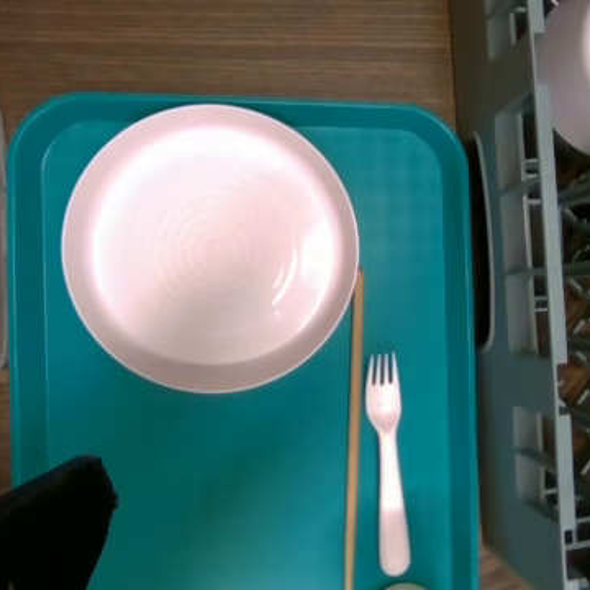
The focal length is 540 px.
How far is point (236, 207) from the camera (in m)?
0.36
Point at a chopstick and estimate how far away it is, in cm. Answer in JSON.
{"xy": [358, 289], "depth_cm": 37.5}
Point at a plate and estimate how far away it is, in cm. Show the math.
Pixel: (212, 243)
Edges: (63, 249), (358, 249)
Span in the image = 358 - 63 = 295 px
True span: about 18.6 cm
Depth = focal length * true span / span in the image = 540 * 18.6 / 295 = 34.0 cm
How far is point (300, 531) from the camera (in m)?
0.37
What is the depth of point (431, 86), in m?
0.40
